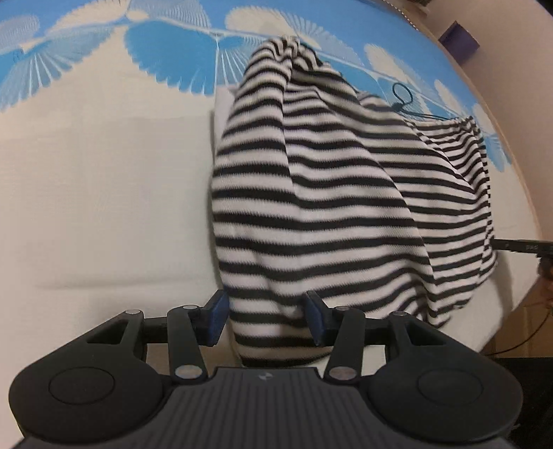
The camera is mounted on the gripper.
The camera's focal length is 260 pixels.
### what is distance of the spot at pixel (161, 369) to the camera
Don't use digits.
fifteen centimetres

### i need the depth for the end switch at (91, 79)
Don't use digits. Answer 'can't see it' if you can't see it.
can't see it

